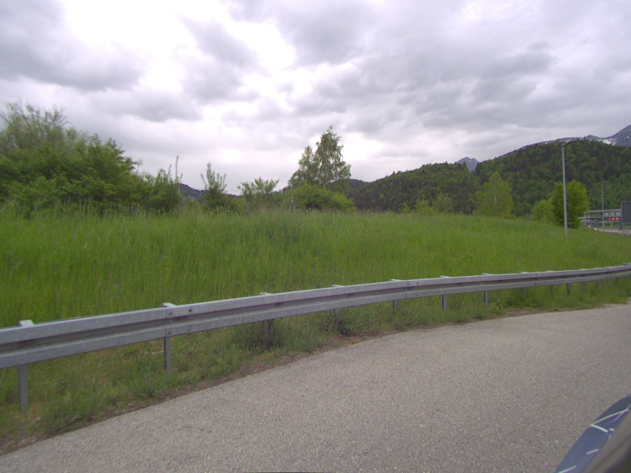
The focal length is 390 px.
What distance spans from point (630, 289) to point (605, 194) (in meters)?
87.5

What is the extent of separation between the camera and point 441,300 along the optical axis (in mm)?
8284

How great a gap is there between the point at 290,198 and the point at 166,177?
1058 centimetres

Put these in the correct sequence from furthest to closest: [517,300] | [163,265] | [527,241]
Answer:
[527,241] > [517,300] > [163,265]

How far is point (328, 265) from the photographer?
922cm

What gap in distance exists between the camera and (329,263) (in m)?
9.54

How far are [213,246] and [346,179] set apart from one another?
37.5 m

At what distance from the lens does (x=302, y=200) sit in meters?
23.2

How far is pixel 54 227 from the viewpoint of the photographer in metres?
7.26

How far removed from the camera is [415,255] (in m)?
11.5

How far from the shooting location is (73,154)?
1208 centimetres

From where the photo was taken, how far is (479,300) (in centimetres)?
869

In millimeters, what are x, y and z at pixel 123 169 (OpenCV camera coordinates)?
(-6843, -2297, 13483)

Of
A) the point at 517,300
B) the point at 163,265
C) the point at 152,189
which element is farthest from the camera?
the point at 152,189

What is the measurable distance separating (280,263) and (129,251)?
3333mm

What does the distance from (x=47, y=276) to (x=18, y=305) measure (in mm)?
822

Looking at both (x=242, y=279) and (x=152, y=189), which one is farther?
(x=152, y=189)

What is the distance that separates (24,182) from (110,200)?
240 centimetres

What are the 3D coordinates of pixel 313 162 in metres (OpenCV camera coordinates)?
(-0.29, -8.57, 46.94)

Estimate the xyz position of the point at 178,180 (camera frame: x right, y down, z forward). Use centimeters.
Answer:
(-536, -209, 1493)

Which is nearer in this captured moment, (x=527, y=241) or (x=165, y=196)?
(x=165, y=196)

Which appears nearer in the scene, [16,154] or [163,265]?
[163,265]

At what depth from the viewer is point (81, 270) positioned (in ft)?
20.0
